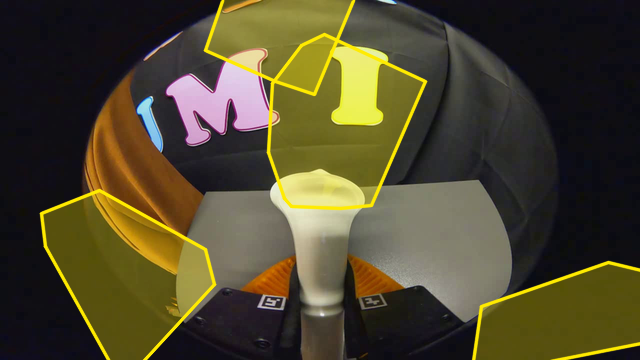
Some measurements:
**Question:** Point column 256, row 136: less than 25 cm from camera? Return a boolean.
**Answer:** false

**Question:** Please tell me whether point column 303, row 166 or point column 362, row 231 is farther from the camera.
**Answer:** point column 303, row 166

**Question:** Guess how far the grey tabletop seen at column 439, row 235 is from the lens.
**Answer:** 15.3 cm

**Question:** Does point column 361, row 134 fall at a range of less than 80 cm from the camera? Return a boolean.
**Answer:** true

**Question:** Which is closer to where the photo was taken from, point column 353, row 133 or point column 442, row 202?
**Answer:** point column 442, row 202

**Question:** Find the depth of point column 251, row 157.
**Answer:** 54.9 cm

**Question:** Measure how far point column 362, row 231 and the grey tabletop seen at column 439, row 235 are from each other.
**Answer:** 10.0 cm

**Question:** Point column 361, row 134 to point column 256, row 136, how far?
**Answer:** 36.7 cm

